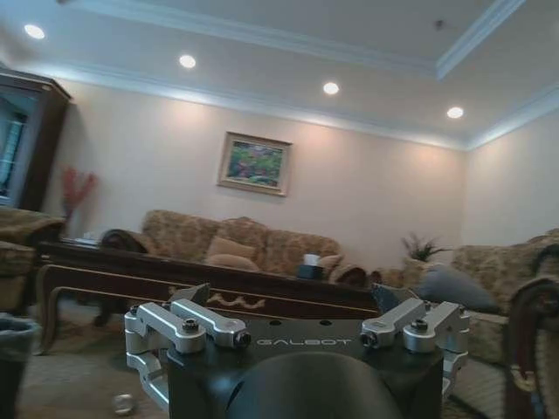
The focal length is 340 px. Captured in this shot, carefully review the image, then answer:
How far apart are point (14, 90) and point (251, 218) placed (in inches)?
111.37

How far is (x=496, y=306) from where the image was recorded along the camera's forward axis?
2.207m

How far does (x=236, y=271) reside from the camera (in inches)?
66.22

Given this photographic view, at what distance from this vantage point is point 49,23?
3377mm

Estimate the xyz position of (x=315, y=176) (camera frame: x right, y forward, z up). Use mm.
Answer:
(491, 4178, 424)

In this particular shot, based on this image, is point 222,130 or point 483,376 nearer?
point 483,376

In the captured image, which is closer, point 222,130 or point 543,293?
point 543,293

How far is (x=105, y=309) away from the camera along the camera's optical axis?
229.5 centimetres

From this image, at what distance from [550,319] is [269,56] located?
10.161 feet

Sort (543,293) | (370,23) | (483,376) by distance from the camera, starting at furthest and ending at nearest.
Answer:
(370,23)
(483,376)
(543,293)

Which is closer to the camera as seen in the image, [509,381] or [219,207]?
[509,381]

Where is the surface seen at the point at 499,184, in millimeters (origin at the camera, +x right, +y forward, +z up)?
(2503, 3788, 300)

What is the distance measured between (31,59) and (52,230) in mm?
2878

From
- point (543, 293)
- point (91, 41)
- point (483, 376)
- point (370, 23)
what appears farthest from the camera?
point (91, 41)

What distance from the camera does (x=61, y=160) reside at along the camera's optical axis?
12.730ft

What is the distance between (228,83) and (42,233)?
2.632 meters

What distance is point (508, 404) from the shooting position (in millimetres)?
1399

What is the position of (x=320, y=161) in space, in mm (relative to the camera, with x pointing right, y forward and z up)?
(561, 4220, 622)

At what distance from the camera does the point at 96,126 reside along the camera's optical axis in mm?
3990

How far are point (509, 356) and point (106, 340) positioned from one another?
205.0 cm

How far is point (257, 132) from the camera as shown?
4189 millimetres

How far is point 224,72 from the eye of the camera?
149.49 inches

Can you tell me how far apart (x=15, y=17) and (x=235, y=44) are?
2230 millimetres
